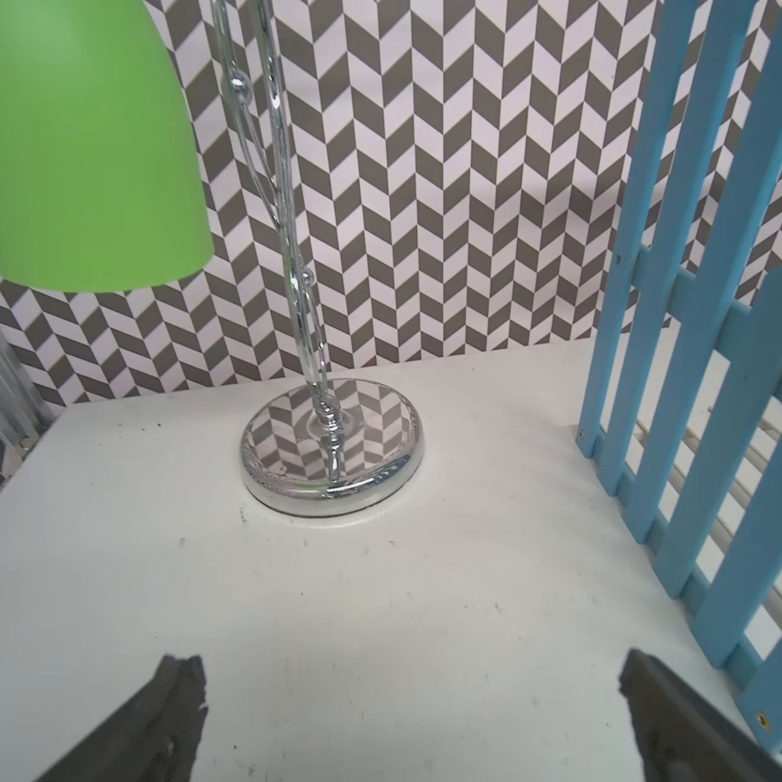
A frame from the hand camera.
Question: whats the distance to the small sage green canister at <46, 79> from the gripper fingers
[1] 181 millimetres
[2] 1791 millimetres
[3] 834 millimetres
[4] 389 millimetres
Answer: [1] 181 millimetres

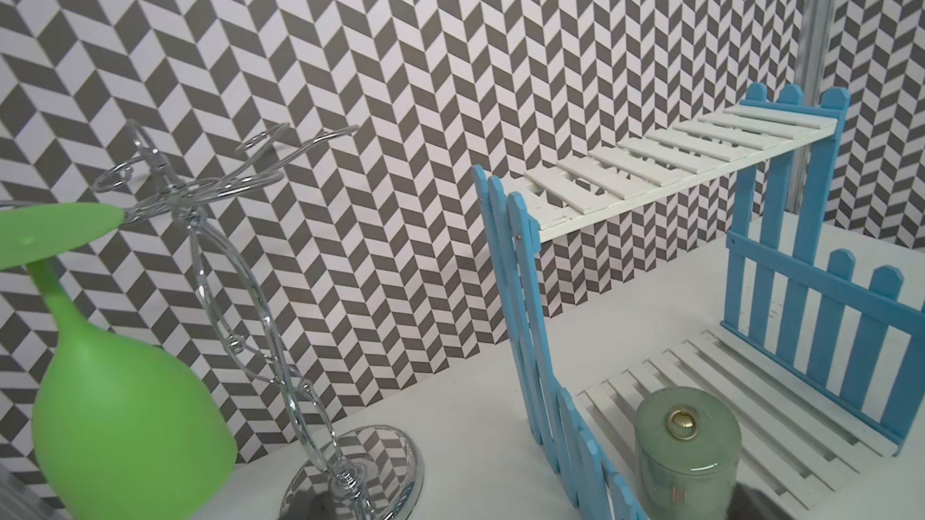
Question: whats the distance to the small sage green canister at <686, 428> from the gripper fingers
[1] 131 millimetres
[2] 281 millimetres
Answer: [2] 281 millimetres

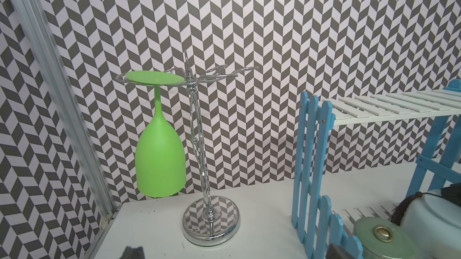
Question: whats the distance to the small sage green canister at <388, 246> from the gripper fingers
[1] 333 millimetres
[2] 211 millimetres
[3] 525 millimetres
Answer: [1] 333 millimetres

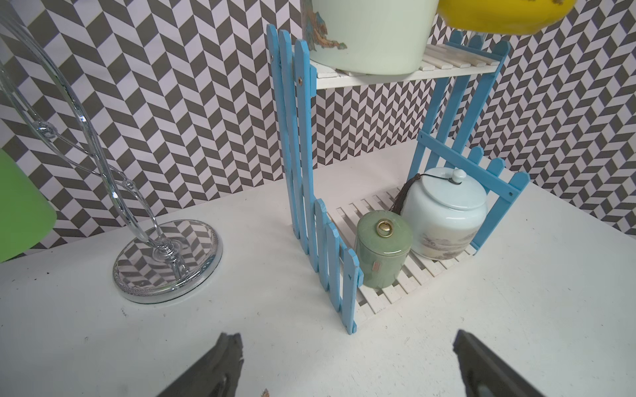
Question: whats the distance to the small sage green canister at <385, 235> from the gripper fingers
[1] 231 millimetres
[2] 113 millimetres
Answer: [1] 231 millimetres

